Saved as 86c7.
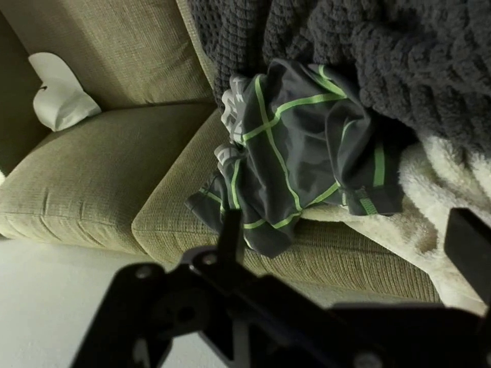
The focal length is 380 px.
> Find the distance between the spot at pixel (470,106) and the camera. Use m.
0.19 m
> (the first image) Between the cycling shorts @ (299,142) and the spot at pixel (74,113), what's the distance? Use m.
0.85 m
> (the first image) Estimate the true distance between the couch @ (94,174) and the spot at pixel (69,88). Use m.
0.36 m
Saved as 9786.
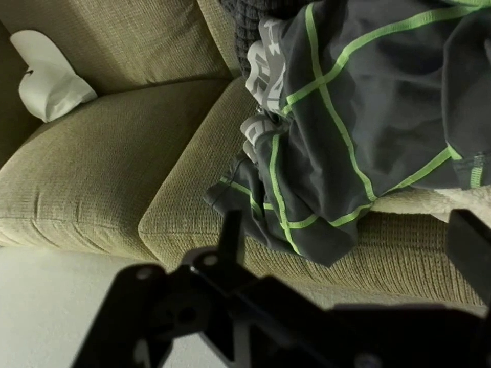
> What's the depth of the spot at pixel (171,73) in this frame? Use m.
0.82 m
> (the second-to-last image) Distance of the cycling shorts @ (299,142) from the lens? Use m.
0.39 m
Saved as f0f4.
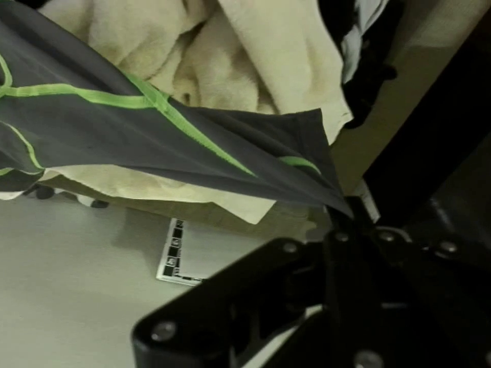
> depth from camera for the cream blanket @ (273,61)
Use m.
0.43 m
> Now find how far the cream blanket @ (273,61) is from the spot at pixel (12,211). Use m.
0.64 m
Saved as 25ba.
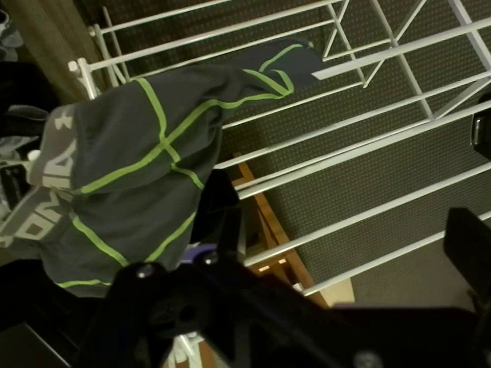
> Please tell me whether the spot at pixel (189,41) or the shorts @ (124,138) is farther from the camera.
The spot at pixel (189,41)
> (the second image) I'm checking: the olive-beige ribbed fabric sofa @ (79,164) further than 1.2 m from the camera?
Nope
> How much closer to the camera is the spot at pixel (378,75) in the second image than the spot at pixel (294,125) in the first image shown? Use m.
0.14 m
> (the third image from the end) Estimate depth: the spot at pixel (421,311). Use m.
0.09 m
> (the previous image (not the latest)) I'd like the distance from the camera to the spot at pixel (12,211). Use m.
0.78 m
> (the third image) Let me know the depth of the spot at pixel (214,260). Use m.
0.75 m
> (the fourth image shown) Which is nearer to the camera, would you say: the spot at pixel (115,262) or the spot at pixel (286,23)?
The spot at pixel (115,262)
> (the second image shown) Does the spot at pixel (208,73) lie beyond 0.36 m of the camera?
Yep
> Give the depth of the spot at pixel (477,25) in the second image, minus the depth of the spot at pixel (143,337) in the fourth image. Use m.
0.10 m
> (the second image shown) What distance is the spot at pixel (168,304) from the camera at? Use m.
0.11 m
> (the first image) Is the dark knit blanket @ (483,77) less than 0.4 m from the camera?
Yep
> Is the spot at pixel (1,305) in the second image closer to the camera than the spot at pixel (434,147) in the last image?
Yep
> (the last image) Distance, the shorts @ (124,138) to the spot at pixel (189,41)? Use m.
0.41 m
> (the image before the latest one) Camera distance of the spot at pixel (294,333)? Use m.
0.09 m
